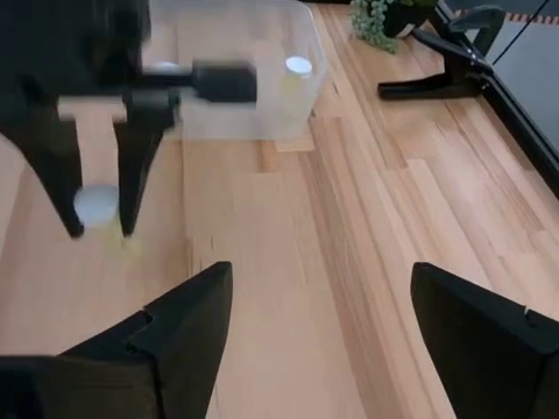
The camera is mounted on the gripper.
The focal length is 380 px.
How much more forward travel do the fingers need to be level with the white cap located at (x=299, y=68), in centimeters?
29.3 cm

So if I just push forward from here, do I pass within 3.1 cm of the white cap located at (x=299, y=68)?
no

